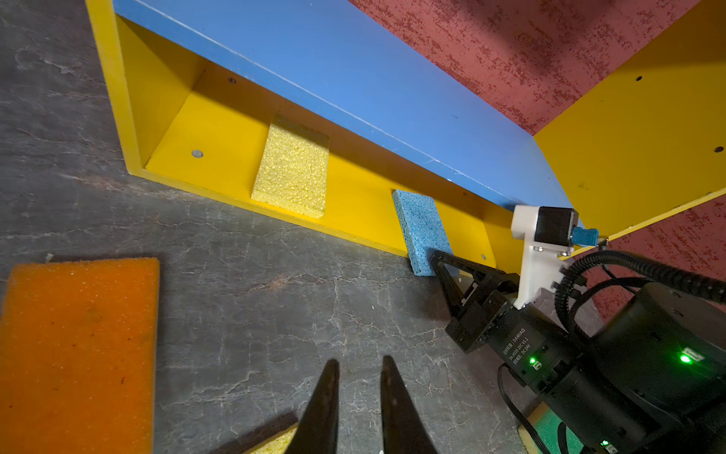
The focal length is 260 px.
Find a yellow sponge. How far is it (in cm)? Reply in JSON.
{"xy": [292, 169], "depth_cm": 28.7}
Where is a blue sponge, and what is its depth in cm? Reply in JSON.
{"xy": [420, 231], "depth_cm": 35.3}
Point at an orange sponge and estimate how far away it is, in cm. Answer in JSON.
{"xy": [78, 345], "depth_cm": 14.9}
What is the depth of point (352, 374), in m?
0.24
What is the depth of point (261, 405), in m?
0.20
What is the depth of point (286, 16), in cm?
20.2
